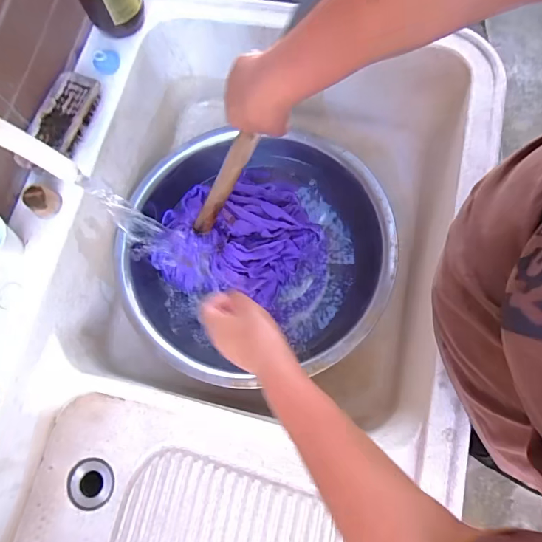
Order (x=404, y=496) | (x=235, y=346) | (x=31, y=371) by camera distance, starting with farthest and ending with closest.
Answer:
(x=31, y=371) → (x=235, y=346) → (x=404, y=496)

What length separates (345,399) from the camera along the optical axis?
0.63m

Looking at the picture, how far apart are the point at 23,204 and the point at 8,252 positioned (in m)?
0.06

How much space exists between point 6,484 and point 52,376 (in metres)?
0.13

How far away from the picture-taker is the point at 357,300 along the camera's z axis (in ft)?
2.23

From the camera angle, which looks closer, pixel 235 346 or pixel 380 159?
pixel 235 346

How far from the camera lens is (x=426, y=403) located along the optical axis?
0.62 m

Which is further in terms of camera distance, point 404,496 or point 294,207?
point 294,207

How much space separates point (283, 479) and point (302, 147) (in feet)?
1.62

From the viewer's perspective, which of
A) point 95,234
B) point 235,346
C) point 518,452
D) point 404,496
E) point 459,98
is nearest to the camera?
point 404,496

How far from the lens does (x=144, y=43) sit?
620 mm

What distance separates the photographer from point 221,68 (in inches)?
27.94

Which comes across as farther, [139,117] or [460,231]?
[139,117]

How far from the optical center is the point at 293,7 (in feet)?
1.98

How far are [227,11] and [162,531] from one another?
72.2 centimetres

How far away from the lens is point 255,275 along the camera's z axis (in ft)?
2.13

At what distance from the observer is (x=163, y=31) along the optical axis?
630 millimetres

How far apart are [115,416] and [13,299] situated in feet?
0.68

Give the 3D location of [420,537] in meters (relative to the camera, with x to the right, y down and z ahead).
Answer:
(0.093, 0.165, 0.254)

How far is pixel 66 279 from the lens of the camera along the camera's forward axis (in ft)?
1.80

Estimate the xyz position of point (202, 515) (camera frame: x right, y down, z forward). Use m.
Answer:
(-0.084, 0.302, 0.507)

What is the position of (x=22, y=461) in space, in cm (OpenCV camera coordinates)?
(-31.6, 24.1, 52.2)

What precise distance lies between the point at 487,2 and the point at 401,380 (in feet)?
1.69
